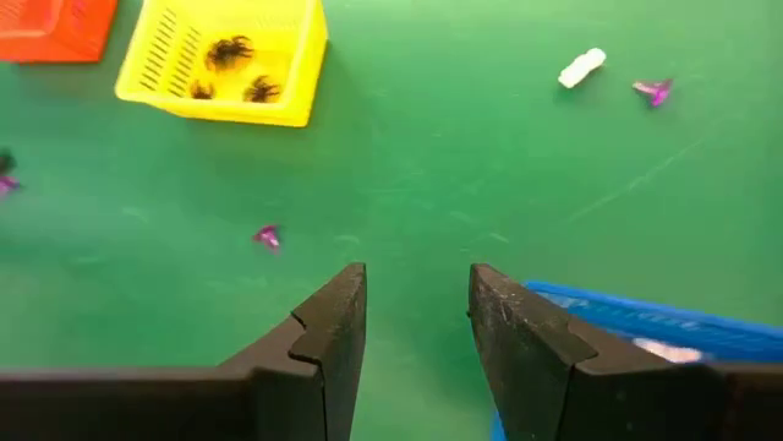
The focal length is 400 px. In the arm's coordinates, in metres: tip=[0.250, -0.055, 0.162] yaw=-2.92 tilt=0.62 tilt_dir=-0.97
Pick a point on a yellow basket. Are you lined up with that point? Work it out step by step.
Yellow basket: pixel (223, 64)
Going straight down, the gripper lands at: (471, 296)
Offset right in the image ~ -0.213 m
Offset up in the image ~ 0.205 m
Image right, in the arm's axes = (cos(yaw), sin(yaw)) = (cos(-2.92), sin(-2.92)) = (-0.976, -0.220)
Image up, in the arm's axes = (-sin(yaw), cos(yaw)) = (0.220, -0.976)
Move = offset right * image right + offset up * image up = -0.213 * (-0.976, -0.220) + 0.205 * (0.220, -0.976) = (0.253, -0.153) m
Target = tip + move = (0.250, -0.055) + (0.253, -0.153) = (0.503, -0.208) m
Length of the move = sqrt(0.253**2 + (-0.153)**2) = 0.296 m
Lined up (within 0.02 m)? 0.296 >= 0.02, so no
